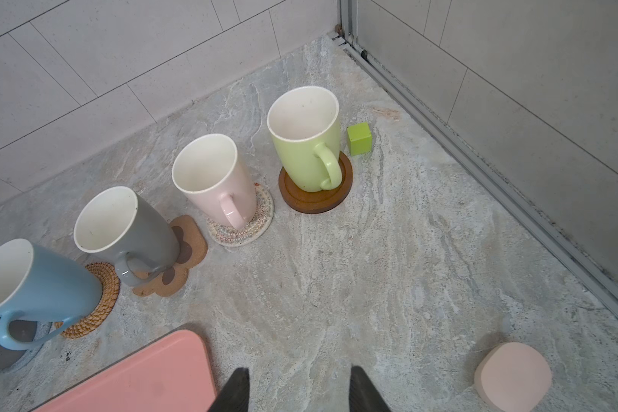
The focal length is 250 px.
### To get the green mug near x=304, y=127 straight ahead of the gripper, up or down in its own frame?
up

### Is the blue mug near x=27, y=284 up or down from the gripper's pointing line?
down

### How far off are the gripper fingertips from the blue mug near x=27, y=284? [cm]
34.7

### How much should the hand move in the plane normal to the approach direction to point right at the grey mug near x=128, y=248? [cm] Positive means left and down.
(18.7, 5.2)

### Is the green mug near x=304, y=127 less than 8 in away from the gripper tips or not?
Nope.

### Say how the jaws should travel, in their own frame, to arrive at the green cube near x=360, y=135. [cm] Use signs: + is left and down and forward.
(-8.9, -4.3, 31.8)

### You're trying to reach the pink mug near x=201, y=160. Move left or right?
left

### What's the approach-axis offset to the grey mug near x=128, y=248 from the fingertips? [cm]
18.2

